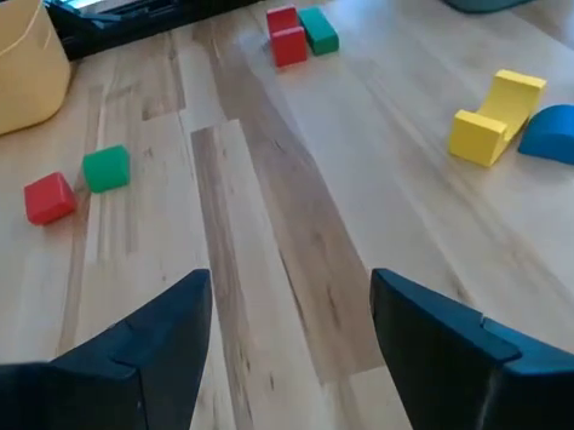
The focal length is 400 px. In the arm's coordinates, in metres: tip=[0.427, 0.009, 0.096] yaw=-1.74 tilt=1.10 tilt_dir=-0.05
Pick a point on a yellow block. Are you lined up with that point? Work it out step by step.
Yellow block: at (486, 130)
Where the gripper would land if lowered straight down: (328, 401)
Gap right in the picture ≈ 0.112 m
Gap up in the picture ≈ 0.138 m
Picture right, in the arm's axes = (cos(yaw), sin(yaw)) = (cos(-1.74), sin(-1.74)) = (-0.168, -0.986)
Picture up, in the arm's axes = (-sin(yaw), cos(yaw)) = (0.986, -0.168)
Move = gap right × picture right + gap up × picture up = 0.112 × (-0.168, -0.986) + 0.138 × (0.986, -0.168) = (0.117, -0.134) m
Goal = tip + move = (0.427, 0.009) + (0.117, -0.134) = (0.544, -0.125) m
Length of the move = √(0.117² + (-0.134)²) = 0.178 m
Lined up (within 0.02 m)? 0.178 ≥ 0.02, so no
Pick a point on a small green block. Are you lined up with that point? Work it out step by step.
Small green block: at (321, 34)
Where the gripper would land if lowered straight down: (328, 401)
Gap right in the picture ≈ 0.031 m
Gap up in the picture ≈ 0.317 m
Picture right, in the arm's axes = (cos(yaw), sin(yaw)) = (cos(-1.74), sin(-1.74)) = (-0.168, -0.986)
Picture up, in the arm's axes = (-sin(yaw), cos(yaw)) = (0.986, -0.168)
Move = gap right × picture right + gap up × picture up = 0.031 × (-0.168, -0.986) + 0.317 × (0.986, -0.168) = (0.307, -0.084) m
Goal = tip + move = (0.427, 0.009) + (0.307, -0.084) = (0.734, -0.075) m
Length of the move = √(0.307² + (-0.084)²) = 0.318 m
Lined up (within 0.02 m)? 0.318 ≥ 0.02, so no
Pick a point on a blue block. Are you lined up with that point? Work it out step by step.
Blue block: at (563, 127)
Where the gripper would land if lowered straight down: (328, 401)
Gap right in the picture ≈ 0.157 m
Gap up in the picture ≈ 0.137 m
Picture right, in the arm's axes = (cos(yaw), sin(yaw)) = (cos(-1.74), sin(-1.74)) = (-0.168, -0.986)
Picture up, in the arm's axes = (-sin(yaw), cos(yaw)) = (0.986, -0.168)
Move = gap right × picture right + gap up × picture up = 0.157 × (-0.168, -0.986) + 0.137 × (0.986, -0.168) = (0.109, -0.178) m
Goal = tip + move = (0.427, 0.009) + (0.109, -0.178) = (0.536, -0.169) m
Length of the move = √(0.109² + (-0.178)²) = 0.209 m
Lined up (within 0.02 m)? 0.209 ≥ 0.02, so no
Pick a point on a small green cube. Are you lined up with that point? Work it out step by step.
Small green cube: at (107, 162)
Where the gripper would land if lowered straight down: (328, 401)
Gap right in the picture ≈ -0.151 m
Gap up in the picture ≈ 0.180 m
Picture right, in the arm's axes = (cos(yaw), sin(yaw)) = (cos(-1.74), sin(-1.74)) = (-0.168, -0.986)
Picture up, in the arm's axes = (-sin(yaw), cos(yaw)) = (0.986, -0.168)
Move = gap right × picture right + gap up × picture up = -0.151 × (-0.168, -0.986) + 0.180 × (0.986, -0.168) = (0.203, 0.119) m
Goal = tip + move = (0.427, 0.009) + (0.203, 0.119) = (0.630, 0.128) m
Length of the move = √(0.203² + 0.119²) = 0.235 m
Lined up (within 0.02 m)? 0.235 ≥ 0.02, so no
